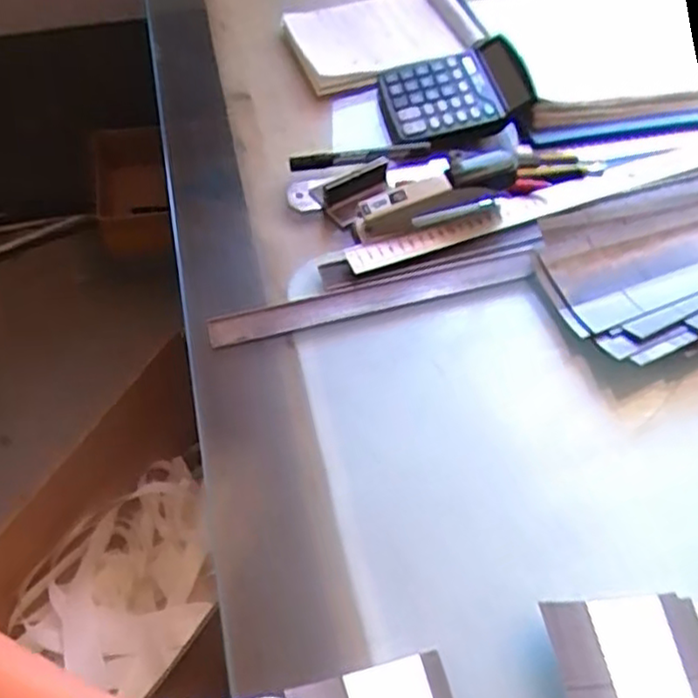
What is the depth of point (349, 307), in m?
0.60
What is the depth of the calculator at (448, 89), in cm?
77.1
